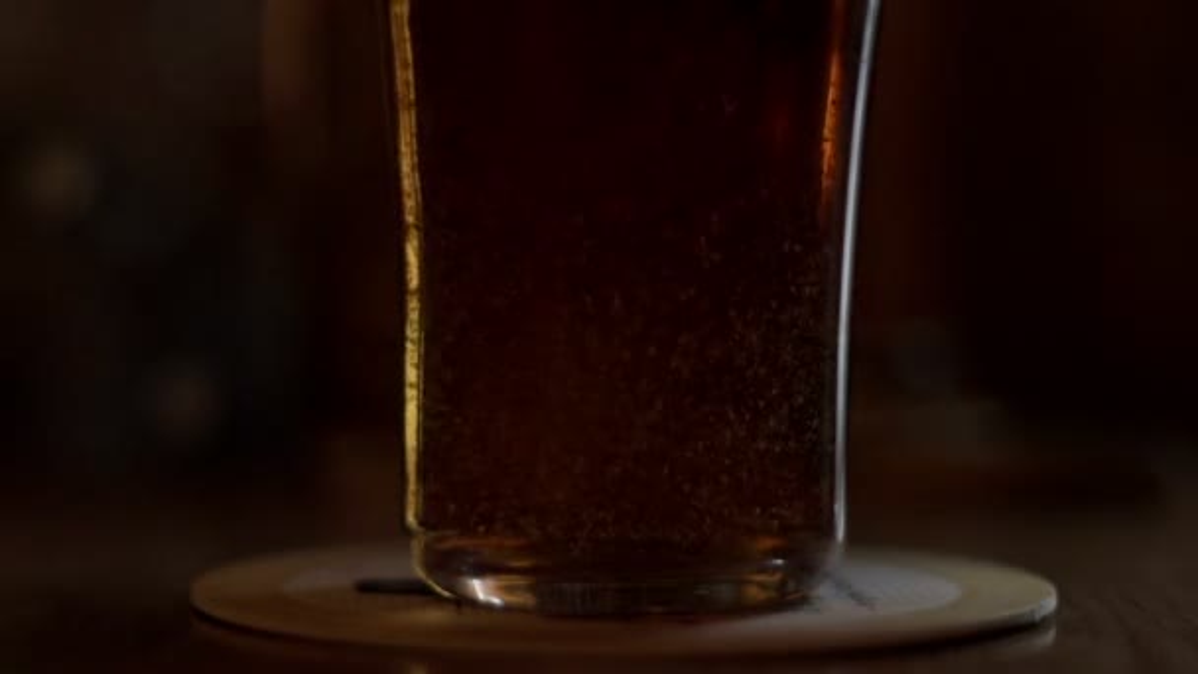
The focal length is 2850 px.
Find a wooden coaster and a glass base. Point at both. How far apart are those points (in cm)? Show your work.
Wooden coaster: pixel (806, 627), depth ≈ 33.6 cm
Glass base: pixel (611, 578), depth ≈ 35.1 cm
Difference across the image ≈ 2.3 cm
Depth difference = 35.1 - 33.6 = 1.5 cm
Total distance = √(difference across the image² + depth difference²) = √(2.3² + 1.5²) = 2.7 cm
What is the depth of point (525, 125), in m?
0.35
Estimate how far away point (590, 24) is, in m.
0.35
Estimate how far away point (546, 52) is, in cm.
35.3
